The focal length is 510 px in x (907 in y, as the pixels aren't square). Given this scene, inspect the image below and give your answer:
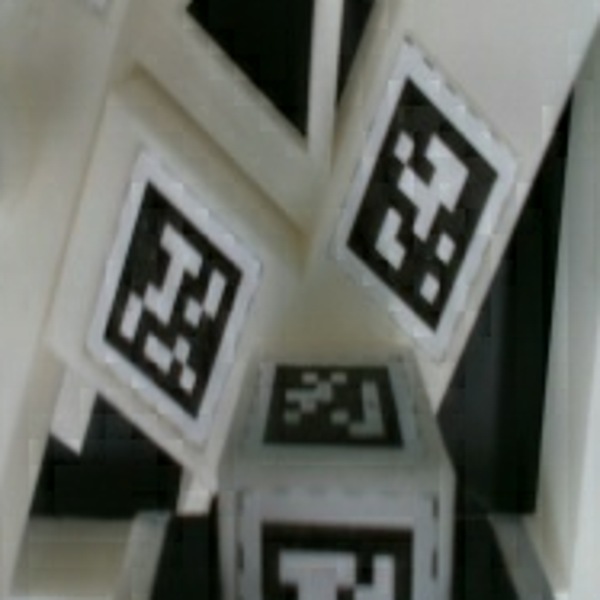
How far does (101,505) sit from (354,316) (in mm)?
150

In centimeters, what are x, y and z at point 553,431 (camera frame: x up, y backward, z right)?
(-2.9, -20.3, 10.0)

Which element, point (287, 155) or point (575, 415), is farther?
point (575, 415)

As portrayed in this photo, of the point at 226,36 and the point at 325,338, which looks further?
the point at 226,36

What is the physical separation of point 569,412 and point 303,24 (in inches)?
4.98

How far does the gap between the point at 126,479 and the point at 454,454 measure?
137mm

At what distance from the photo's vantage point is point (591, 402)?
178mm

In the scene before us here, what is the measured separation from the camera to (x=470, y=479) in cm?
21.5

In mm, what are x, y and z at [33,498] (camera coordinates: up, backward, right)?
(-47, -213, -112)

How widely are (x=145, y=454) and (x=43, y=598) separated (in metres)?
0.05

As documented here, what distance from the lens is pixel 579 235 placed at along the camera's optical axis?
186 mm

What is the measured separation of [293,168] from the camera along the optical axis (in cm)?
11.2

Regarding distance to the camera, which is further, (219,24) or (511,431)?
(511,431)

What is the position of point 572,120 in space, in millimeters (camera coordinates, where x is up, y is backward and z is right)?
(37, -189, 100)

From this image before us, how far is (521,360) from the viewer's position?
0.675ft

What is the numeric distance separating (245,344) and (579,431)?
0.14 m

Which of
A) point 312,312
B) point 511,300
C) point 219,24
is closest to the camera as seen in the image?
point 312,312

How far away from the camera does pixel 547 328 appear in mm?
203

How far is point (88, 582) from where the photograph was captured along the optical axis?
0.20 metres

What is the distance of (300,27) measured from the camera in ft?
0.59

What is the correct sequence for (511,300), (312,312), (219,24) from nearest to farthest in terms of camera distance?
(312,312) < (219,24) < (511,300)

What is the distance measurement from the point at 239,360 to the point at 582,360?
135mm

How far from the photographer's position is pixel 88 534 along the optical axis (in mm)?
206
